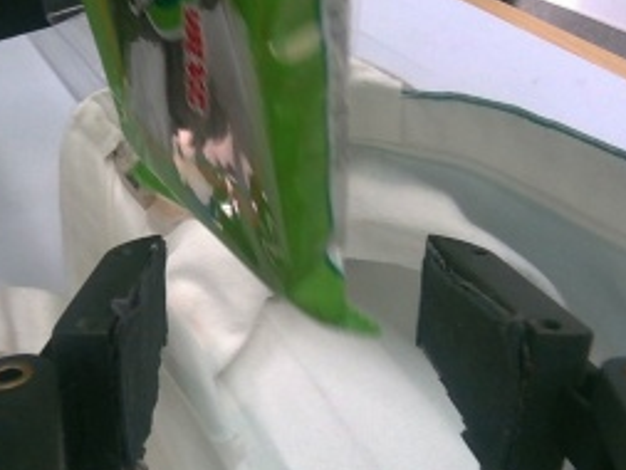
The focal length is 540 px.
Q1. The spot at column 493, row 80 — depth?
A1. 15.9 inches from the camera.

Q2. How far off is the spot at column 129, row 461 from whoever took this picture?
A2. Close to 2.9 inches.

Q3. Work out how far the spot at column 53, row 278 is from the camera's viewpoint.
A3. Maybe 10.6 inches.

